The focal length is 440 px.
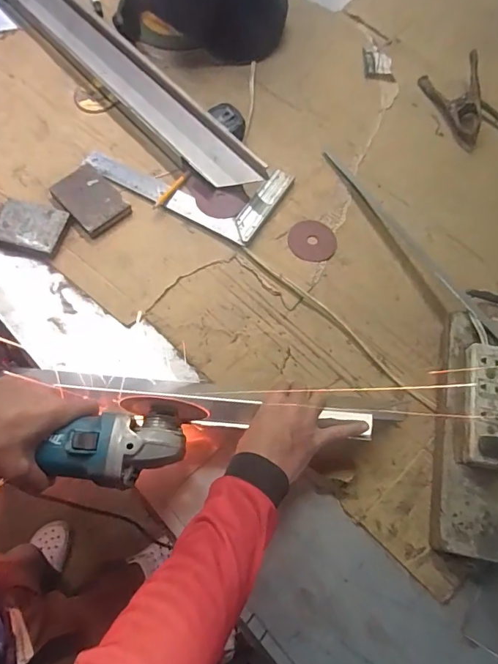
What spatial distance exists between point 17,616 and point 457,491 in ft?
1.690

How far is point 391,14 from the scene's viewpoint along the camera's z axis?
2.890 ft

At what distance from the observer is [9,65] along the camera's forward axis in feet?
2.569

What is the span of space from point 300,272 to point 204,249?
0.476 ft

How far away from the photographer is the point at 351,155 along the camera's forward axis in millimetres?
741

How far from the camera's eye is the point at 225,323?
1.998ft

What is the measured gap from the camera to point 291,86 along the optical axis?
79.3 cm

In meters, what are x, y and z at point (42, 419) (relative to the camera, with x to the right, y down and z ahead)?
(-0.195, 0.082, 0.397)

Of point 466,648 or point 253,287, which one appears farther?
point 253,287

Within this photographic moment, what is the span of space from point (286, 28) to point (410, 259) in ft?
1.716

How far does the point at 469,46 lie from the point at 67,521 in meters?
1.412

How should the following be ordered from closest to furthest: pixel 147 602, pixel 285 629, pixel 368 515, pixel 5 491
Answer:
pixel 147 602, pixel 285 629, pixel 368 515, pixel 5 491

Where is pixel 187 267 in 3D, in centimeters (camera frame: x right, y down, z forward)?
(-9.1, -9.2, 64.4)

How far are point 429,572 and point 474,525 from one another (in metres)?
0.074

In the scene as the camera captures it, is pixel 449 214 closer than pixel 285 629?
No

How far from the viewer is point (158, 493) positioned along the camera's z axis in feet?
1.662

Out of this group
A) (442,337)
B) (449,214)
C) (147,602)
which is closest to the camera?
(147,602)

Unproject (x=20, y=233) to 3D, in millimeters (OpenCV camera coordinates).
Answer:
(-331, -141, 633)

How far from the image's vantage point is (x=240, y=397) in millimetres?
503

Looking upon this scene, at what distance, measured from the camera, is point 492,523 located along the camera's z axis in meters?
0.486

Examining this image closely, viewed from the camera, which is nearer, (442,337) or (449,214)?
(442,337)

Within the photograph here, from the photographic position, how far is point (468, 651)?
45.8 centimetres

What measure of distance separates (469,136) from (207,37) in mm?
483
